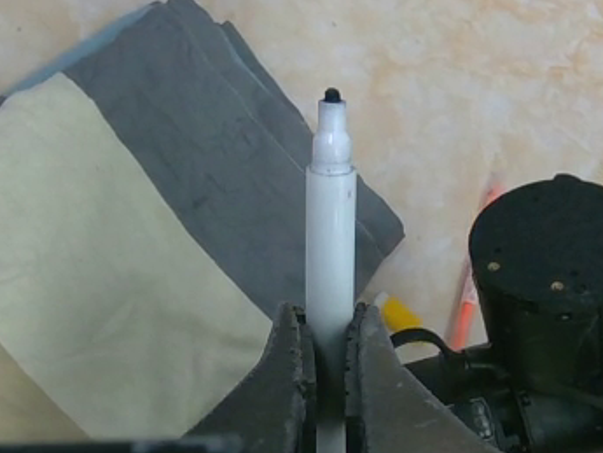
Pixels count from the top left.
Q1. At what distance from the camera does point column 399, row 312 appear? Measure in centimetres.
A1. 40.6 centimetres.

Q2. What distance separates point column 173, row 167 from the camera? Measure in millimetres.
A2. 373 millimetres.

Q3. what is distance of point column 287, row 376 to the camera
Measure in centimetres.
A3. 10.3 centimetres.

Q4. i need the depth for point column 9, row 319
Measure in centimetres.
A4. 32.4 centimetres.

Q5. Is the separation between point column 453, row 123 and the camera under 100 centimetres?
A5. Yes.

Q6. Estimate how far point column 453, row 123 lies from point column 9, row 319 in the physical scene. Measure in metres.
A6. 0.310 metres.

